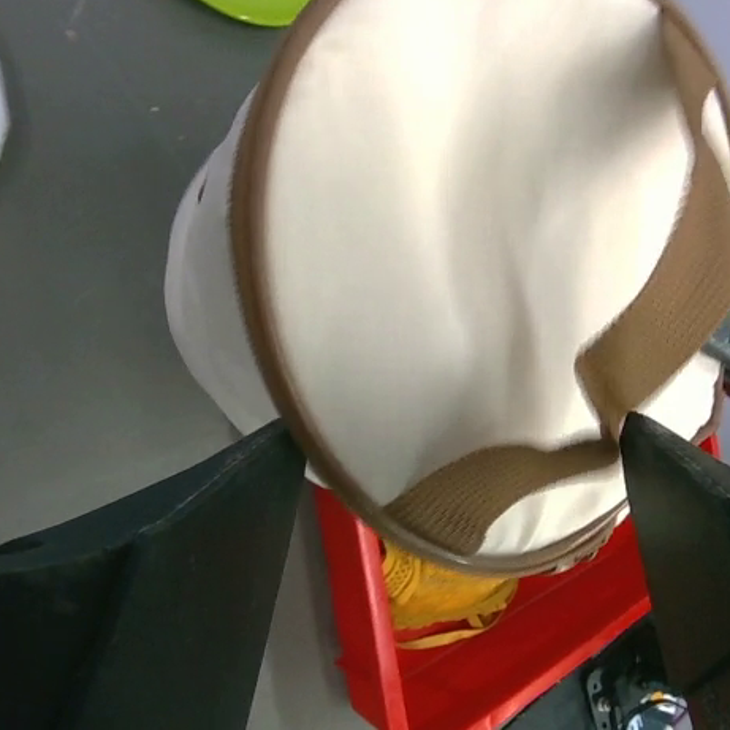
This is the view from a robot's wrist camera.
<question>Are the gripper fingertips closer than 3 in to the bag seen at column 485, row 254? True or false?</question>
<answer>True.</answer>
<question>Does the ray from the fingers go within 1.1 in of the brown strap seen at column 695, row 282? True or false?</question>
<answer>False.</answer>
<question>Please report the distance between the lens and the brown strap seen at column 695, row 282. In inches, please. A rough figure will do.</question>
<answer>~5 in.</answer>
